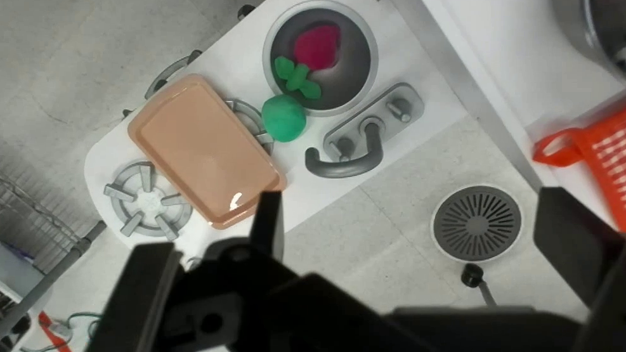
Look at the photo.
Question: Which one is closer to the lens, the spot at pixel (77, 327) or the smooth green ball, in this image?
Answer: The smooth green ball.

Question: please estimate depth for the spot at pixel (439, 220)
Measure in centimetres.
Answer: 115.9 cm.

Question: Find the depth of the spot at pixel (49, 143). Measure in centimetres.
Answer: 127.6 cm.

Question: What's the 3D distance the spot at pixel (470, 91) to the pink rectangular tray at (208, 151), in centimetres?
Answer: 44.4 cm.

